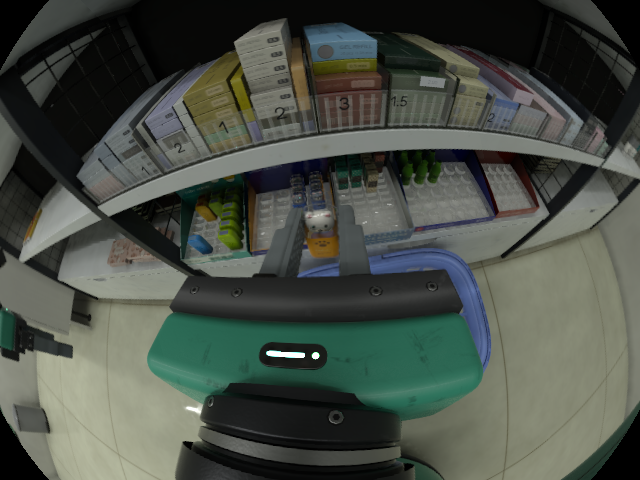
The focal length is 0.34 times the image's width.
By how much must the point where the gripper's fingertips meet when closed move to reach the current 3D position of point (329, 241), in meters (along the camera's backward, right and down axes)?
(0.010, 0.005, 0.018)

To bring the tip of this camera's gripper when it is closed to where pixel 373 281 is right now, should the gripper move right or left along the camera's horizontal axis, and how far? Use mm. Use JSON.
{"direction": "right", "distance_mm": 17}

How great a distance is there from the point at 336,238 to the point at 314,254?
29 millimetres

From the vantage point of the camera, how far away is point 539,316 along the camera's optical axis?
472 millimetres

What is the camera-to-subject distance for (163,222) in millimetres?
472

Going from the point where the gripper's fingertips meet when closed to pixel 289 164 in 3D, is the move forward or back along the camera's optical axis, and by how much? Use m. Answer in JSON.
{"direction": "forward", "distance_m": 0.220}

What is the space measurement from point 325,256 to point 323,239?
2.7cm

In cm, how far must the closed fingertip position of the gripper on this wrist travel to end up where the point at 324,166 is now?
26.3

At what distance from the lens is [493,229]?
39.7cm

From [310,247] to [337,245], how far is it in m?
0.02

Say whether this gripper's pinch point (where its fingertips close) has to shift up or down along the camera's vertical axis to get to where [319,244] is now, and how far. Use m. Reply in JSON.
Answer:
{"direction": "down", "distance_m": 0.020}

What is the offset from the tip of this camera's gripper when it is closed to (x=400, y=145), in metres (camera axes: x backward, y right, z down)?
(-0.018, 0.074, -0.072)

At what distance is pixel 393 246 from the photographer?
42.6 cm

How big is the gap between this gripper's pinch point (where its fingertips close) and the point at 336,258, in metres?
0.28

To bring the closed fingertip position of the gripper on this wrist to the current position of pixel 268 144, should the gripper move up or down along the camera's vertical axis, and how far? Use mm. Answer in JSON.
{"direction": "up", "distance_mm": 65}

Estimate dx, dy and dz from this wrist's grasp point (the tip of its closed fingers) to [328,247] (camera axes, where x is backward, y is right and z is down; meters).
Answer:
(0.002, 0.005, 0.022)

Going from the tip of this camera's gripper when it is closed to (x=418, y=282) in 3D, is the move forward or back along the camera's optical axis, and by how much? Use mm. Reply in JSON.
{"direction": "back", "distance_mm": 92}

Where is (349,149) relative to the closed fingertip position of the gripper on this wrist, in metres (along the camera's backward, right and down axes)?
(-0.021, 0.025, -0.065)

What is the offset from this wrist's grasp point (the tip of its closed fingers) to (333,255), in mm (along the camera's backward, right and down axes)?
(-10, 9, 29)

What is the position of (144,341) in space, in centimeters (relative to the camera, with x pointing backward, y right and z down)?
(-59.7, -69.1, 40.0)
